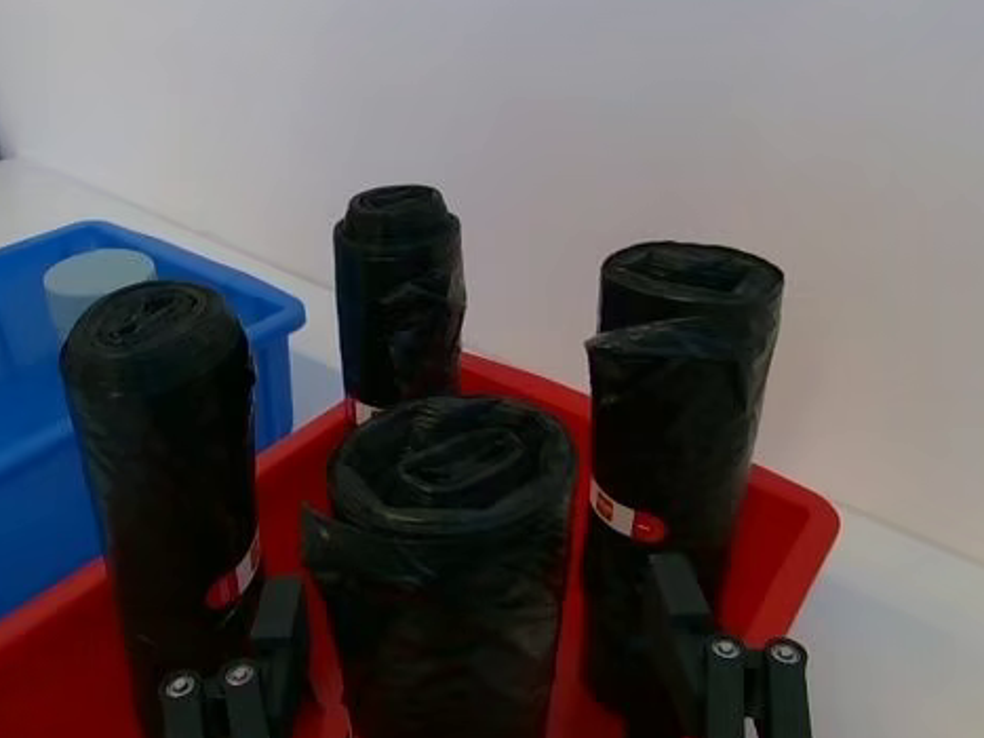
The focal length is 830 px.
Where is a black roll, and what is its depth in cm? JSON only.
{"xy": [435, 561], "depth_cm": 13.8}
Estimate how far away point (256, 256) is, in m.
0.59
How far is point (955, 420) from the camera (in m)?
0.34
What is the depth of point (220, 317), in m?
0.19
